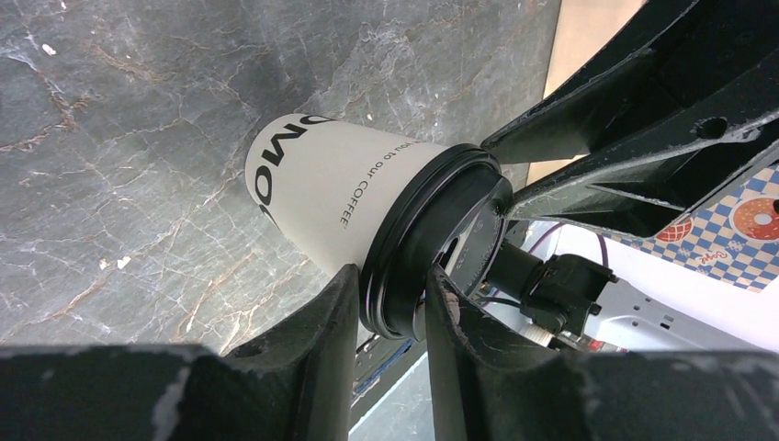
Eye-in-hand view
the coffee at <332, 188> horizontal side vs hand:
left
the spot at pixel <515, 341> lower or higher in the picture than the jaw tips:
lower
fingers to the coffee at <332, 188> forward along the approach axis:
0.03m
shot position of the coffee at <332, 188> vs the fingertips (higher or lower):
higher
